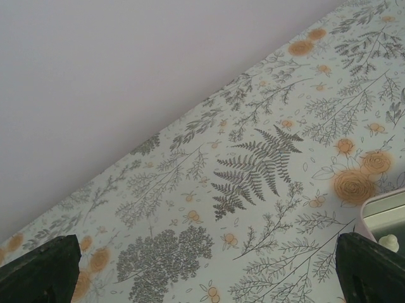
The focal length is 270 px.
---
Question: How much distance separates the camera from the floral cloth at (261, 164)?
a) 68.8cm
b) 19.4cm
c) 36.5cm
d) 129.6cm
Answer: c

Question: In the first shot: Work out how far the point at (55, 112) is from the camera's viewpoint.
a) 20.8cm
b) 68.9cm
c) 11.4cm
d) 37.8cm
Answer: d

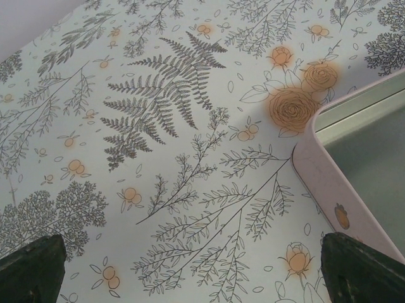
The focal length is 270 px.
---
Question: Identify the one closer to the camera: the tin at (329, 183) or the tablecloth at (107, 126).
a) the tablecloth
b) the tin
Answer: b

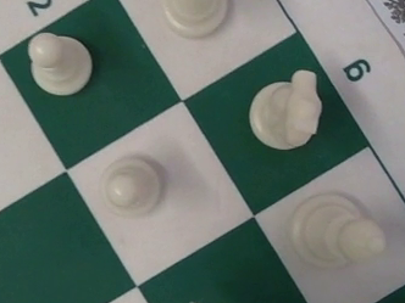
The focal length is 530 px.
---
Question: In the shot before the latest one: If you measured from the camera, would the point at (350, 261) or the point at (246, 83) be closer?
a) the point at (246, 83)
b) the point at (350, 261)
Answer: b

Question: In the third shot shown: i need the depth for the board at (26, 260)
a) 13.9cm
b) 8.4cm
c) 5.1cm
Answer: a

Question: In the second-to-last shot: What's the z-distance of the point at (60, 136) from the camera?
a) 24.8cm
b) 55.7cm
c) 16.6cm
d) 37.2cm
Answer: a

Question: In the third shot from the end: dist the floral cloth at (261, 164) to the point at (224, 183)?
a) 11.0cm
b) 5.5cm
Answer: b

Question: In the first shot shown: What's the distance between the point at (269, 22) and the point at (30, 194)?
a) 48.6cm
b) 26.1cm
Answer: a

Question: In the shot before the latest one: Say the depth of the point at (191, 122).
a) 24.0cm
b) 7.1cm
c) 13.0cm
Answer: a

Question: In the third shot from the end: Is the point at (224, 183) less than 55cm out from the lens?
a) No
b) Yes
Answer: b

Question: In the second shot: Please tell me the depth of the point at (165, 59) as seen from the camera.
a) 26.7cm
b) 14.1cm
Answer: a

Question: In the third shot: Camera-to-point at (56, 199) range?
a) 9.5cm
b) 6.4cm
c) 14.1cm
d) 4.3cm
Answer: c

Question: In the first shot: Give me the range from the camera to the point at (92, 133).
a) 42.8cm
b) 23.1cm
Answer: a

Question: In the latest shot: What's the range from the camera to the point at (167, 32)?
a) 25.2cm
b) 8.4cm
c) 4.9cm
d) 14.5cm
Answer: d

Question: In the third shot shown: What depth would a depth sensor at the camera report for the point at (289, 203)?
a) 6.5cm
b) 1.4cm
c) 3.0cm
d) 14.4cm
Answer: d

